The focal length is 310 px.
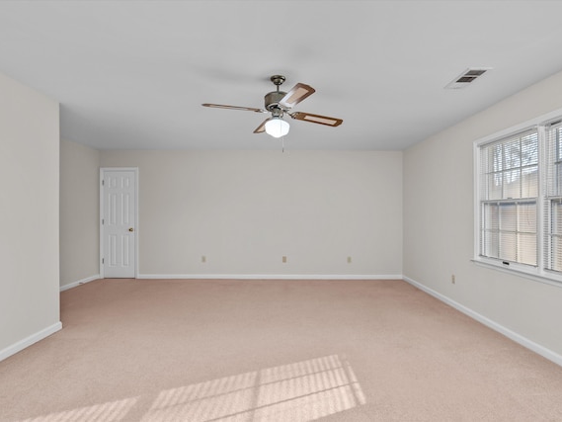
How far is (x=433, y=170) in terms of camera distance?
4.81 meters

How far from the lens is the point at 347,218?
6.03 meters

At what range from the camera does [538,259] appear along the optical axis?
2.84m

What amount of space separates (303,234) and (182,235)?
2.33 m

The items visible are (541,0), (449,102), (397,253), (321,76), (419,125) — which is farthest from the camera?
(397,253)

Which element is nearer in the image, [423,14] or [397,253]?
[423,14]

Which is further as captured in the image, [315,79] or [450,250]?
[450,250]

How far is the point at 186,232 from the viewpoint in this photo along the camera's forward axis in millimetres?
6033

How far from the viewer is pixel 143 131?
463 cm

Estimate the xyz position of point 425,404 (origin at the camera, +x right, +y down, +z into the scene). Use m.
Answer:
(0.94, 1.26, 2.05)

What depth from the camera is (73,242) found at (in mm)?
5326

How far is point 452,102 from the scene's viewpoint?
11.0ft

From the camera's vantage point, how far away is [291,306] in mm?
4234

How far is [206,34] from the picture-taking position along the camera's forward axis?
6.76 ft

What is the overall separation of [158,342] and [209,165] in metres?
3.68

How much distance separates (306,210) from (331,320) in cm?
270

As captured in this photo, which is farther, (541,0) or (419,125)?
(419,125)

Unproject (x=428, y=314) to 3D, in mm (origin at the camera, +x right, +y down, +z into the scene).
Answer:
(1816, 1279, 3874)

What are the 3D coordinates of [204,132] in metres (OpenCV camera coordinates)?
(-1.13, -1.16, 4.70)

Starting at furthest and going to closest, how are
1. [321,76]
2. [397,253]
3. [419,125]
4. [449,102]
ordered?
[397,253] → [419,125] → [449,102] → [321,76]

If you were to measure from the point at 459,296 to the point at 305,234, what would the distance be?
109 inches

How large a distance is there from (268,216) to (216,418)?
4.28m

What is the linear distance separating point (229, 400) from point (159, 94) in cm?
278
